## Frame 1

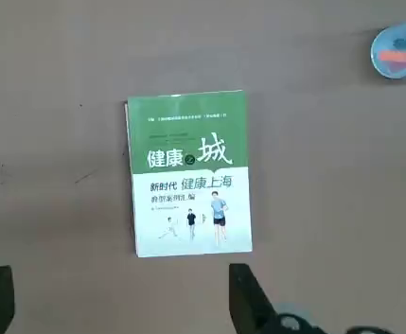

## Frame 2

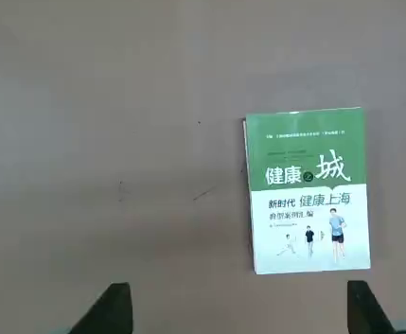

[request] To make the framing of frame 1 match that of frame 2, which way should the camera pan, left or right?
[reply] Left.
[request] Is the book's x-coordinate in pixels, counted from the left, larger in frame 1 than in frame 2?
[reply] No.
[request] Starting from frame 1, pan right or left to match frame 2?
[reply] Left.
